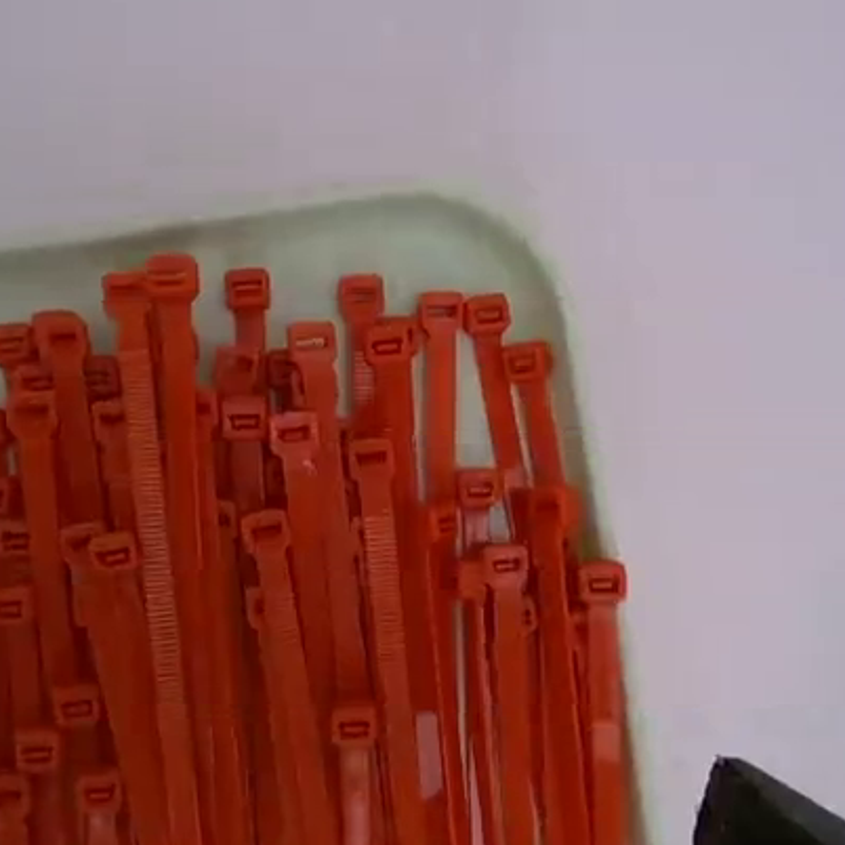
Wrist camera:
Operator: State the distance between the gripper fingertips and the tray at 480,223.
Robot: 0.127 meters.
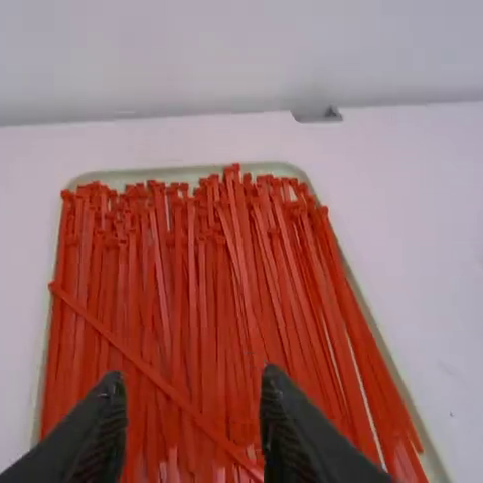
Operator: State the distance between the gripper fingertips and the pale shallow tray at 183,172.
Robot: 0.361 meters.
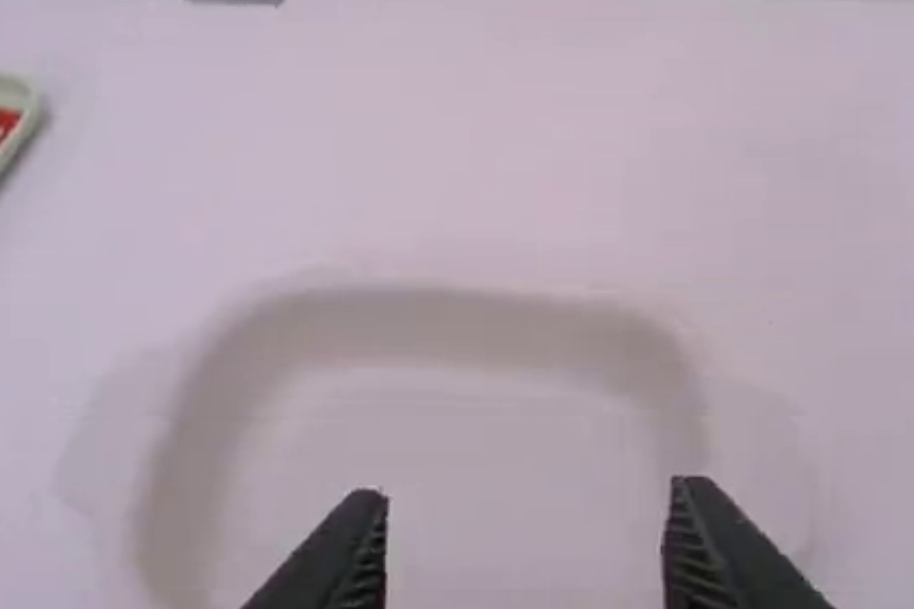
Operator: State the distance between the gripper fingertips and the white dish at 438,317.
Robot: 0.242 meters.
